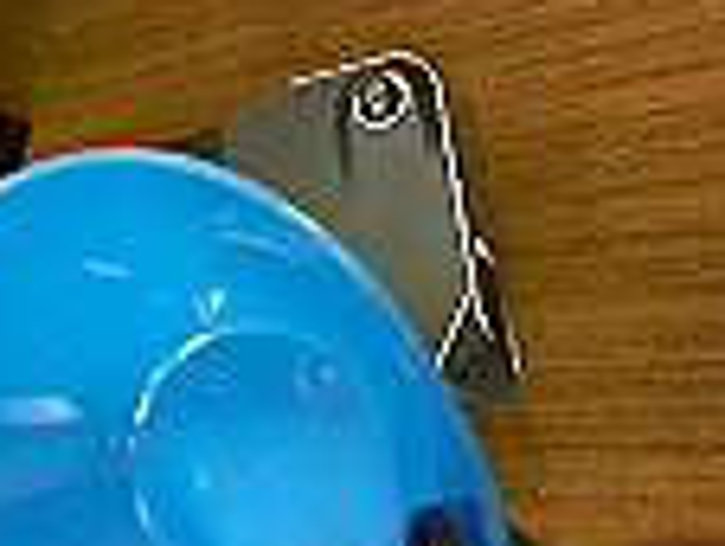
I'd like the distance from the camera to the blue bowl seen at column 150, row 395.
19.2 centimeters
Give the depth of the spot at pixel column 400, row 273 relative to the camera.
55.2 centimeters
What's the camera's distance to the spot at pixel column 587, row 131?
76.8 centimeters
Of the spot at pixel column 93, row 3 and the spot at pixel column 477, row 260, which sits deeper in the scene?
The spot at pixel column 93, row 3
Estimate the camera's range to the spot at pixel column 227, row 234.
15.8 centimeters
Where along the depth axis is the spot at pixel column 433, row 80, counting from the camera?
58.7 centimeters
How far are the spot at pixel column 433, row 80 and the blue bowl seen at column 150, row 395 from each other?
48.1 centimeters
